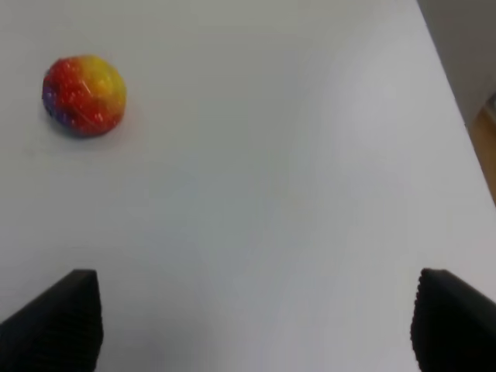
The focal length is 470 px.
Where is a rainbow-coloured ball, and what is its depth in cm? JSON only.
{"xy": [83, 96], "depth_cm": 36.9}
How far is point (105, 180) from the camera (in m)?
0.39
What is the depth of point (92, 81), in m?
0.37
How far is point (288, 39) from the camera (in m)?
0.47
